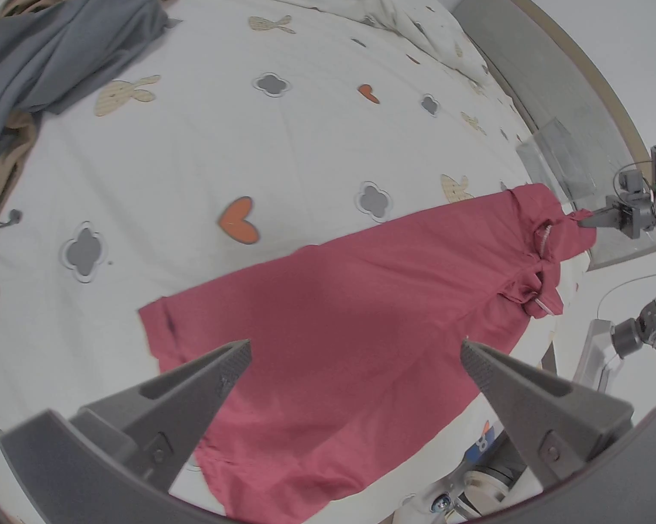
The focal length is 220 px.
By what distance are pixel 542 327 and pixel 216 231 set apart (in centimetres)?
55.2

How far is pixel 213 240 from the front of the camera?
17.1 cm

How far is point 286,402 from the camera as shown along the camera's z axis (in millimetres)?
151

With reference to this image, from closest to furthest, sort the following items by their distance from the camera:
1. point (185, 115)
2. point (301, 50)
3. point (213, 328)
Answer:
point (213, 328), point (185, 115), point (301, 50)

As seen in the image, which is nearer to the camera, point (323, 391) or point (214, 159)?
point (323, 391)

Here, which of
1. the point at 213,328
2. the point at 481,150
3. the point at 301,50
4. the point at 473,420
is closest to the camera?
the point at 213,328

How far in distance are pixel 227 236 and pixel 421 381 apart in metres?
0.21

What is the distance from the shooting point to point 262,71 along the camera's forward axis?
22.0 centimetres

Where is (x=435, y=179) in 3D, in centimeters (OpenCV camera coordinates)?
(15.3, -11.6, 28.0)

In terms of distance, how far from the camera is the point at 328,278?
184 millimetres

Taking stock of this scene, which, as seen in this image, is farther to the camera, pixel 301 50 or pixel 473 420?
pixel 301 50

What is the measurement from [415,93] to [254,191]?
0.36 metres

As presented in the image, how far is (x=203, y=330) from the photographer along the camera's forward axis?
0.15 metres

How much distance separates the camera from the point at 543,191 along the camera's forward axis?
0.994 ft

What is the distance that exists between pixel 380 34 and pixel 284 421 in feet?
2.25

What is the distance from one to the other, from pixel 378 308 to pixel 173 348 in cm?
16.4

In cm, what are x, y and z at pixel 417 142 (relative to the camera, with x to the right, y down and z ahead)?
(13.1, -17.7, 28.4)

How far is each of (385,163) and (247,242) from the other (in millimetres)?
188

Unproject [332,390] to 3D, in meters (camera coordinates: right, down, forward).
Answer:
(0.002, 0.099, 0.161)

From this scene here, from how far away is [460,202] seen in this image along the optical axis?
27.5 cm

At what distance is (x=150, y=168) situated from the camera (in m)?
0.16

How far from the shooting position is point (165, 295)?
0.15 m

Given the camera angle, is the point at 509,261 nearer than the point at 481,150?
Yes
